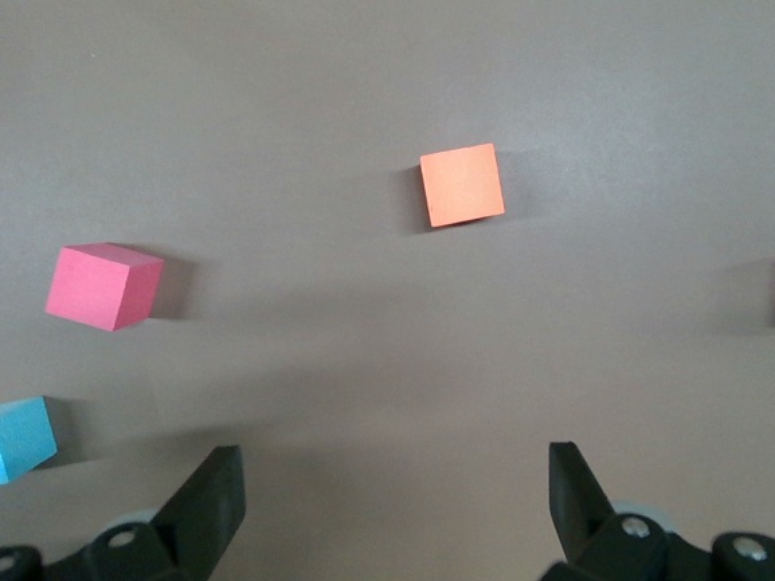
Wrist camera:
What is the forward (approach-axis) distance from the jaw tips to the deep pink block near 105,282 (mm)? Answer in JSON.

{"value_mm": 274}

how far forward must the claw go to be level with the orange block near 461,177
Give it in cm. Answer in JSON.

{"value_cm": 27.8}

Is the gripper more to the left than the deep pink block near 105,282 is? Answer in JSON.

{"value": false}

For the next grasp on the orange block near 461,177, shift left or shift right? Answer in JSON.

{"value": "right"}

